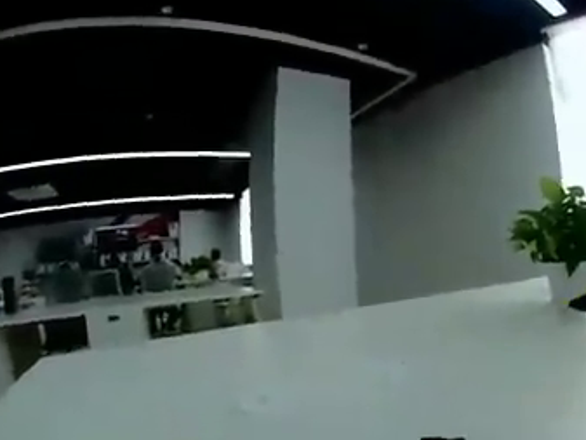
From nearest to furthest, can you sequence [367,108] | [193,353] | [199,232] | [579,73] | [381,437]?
[381,437] → [193,353] → [579,73] → [367,108] → [199,232]

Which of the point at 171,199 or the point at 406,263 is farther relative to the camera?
the point at 171,199

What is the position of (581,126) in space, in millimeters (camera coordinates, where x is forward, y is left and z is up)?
(1913, -1894, 758)

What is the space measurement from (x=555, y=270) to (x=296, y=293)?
208.2cm

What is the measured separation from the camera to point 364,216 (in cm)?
402.3

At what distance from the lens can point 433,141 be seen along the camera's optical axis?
312.3 centimetres

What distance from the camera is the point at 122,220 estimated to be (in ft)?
17.537

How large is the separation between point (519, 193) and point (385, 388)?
8.051 feet

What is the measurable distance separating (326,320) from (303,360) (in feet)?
1.211

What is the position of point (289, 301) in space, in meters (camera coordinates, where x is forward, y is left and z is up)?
(2.675, 0.035, -0.593)

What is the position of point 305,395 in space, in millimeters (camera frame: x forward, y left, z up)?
(427, -6, -217)

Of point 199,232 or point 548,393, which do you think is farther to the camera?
point 199,232

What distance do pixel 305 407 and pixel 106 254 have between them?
5237 mm

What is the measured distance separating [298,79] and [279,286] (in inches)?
67.82

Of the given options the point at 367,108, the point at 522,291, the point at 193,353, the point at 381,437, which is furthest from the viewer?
the point at 367,108

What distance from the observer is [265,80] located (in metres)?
3.206

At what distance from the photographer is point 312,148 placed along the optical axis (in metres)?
2.978

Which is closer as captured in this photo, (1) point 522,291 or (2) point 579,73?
(1) point 522,291

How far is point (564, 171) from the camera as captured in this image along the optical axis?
1.987 m

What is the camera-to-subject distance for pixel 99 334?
76.36 inches

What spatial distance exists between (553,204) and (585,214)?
0.340ft

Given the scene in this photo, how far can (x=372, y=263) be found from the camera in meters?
3.848

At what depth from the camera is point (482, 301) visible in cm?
100.1
